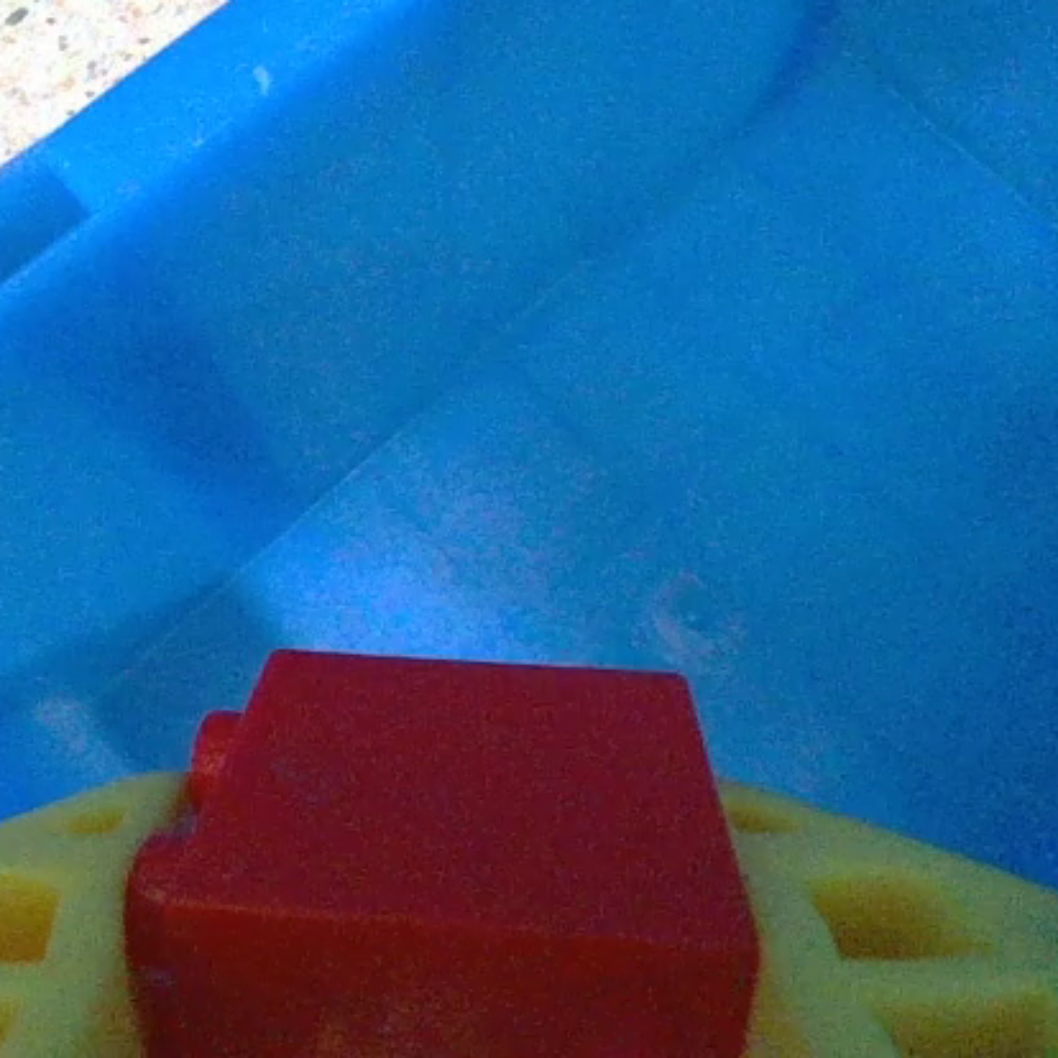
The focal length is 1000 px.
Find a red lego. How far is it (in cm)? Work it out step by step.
Pixel: (425, 854)
Edge pixels: (139, 854), (732, 854)
Size in the image = 732 − 139 = 593 px
Real size ≈ 4.3 cm
Depth = focal length × real size / size in the image = 1000 × 4.3 / 593 = 7.3 cm
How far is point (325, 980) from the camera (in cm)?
6.6
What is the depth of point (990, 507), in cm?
18.5
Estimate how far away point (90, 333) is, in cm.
9.7
